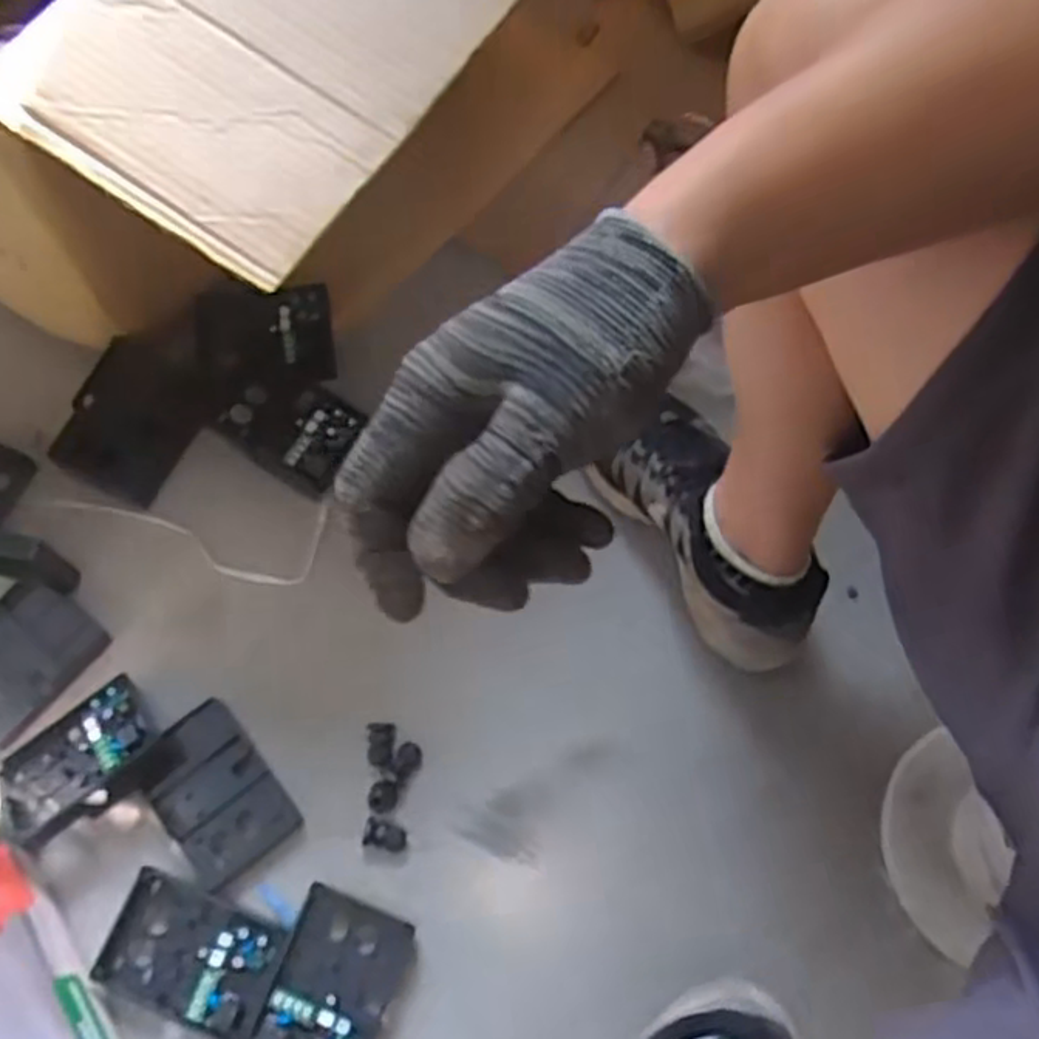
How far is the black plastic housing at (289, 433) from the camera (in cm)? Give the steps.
Endpoints: (237, 391), (343, 460)
True span ≈ 11.5 cm
Apparent span = √((343 − 237)² + (460 − 391)²) = 126 px
Focal length ≈ 960 px
Distance = focal length × true span ÷ apparent span = 960 × 11.5 ÷ 126 = 87.6 cm
